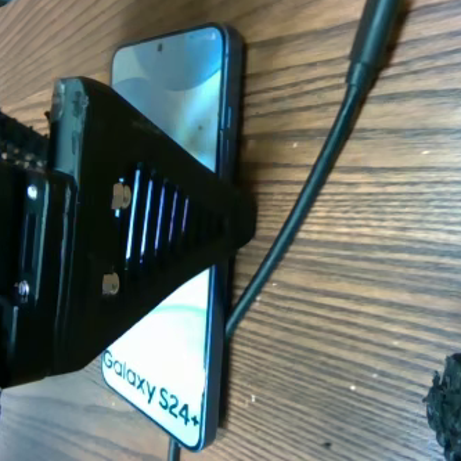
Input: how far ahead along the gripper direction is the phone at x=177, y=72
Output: 10.0 cm forward.
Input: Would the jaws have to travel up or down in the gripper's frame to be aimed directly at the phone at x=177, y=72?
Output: Up.
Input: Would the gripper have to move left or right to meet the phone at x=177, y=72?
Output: left
